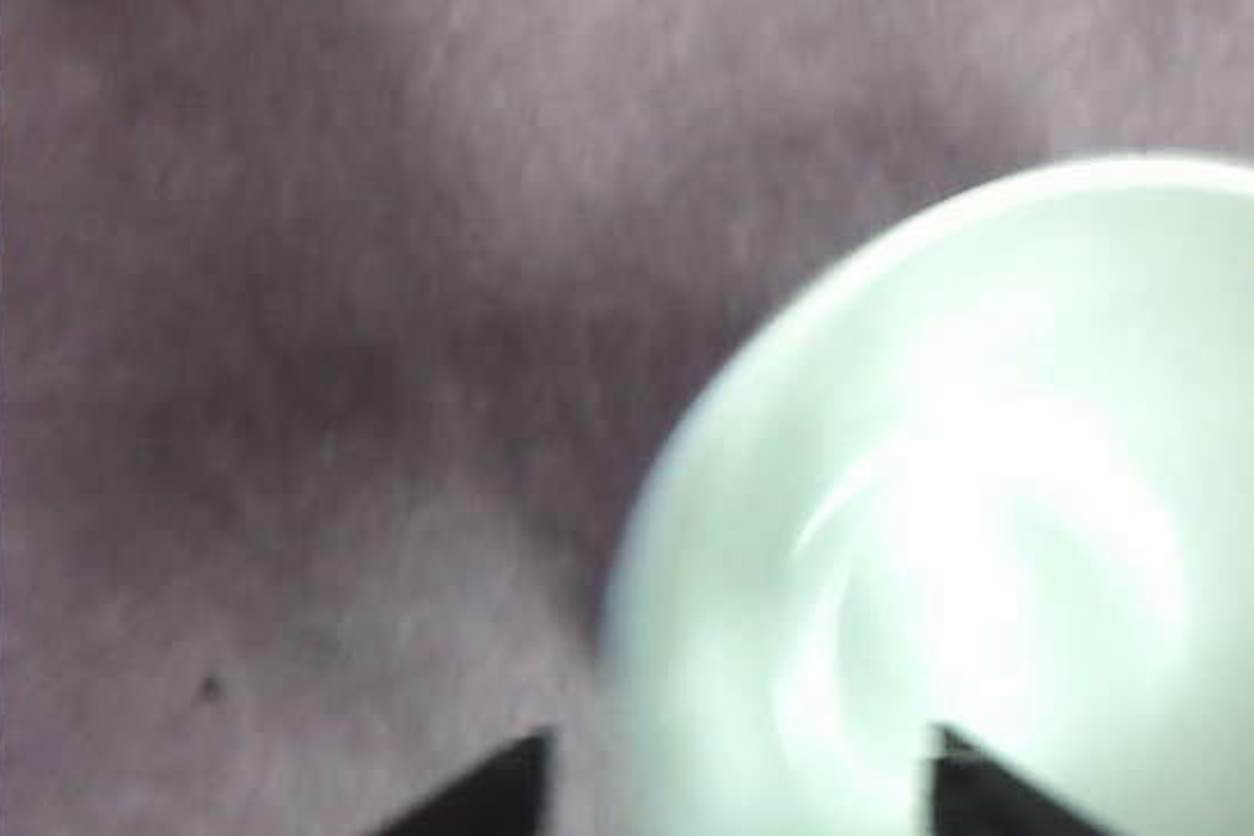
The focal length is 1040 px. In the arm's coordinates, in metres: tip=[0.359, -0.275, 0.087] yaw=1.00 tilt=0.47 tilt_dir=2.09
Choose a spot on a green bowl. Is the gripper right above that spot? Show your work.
Green bowl: at (1078, 478)
Going straight down, the gripper lands at: (669, 715)
Gap right in the image ~ 0.086 m
Gap up in the image ~ 0.046 m
Image right, in the arm's axes = (cos(yaw), sin(yaw)) = (cos(1.00), sin(1.00)) = (0.540, 0.841)
Image up, in the arm's axes = (-sin(yaw), cos(yaw)) = (-0.841, 0.540)
Move = gap right * image right + gap up * image up = 0.086 * (0.540, 0.841) + 0.046 * (-0.841, 0.540) = (0.008, 0.097) m
New position = tip + move = (0.359, -0.275) + (0.008, 0.097) = (0.367, -0.178) m
Distance to move = sqrt(0.008**2 + 0.097**2) = 0.097 m
Lined up (within 0.02 m)? 0.097 >= 0.02, so no
